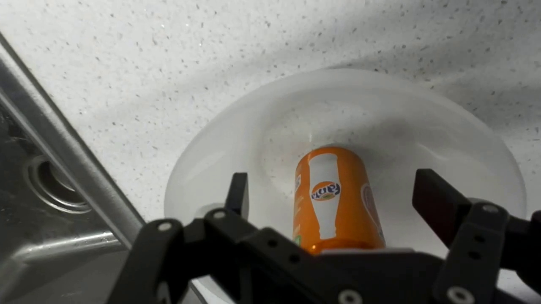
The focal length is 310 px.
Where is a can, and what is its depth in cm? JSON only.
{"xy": [337, 224], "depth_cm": 17.9}
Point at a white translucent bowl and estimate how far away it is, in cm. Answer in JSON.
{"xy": [357, 109], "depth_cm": 22.9}
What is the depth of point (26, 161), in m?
0.466
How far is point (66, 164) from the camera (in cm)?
28.5
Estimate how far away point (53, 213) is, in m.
0.518
